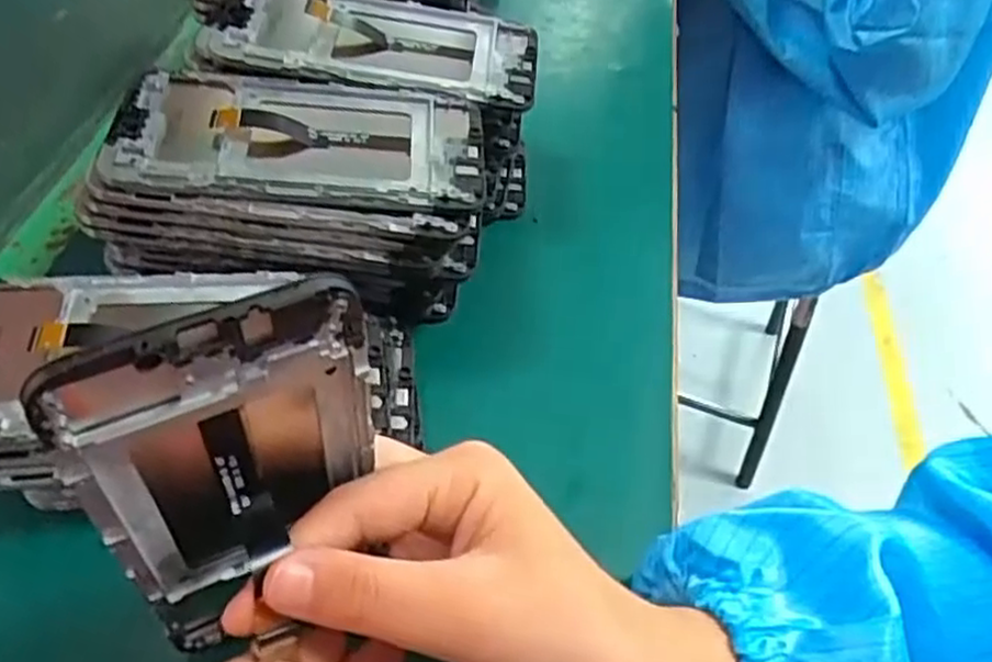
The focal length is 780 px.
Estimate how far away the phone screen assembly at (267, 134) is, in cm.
34.2
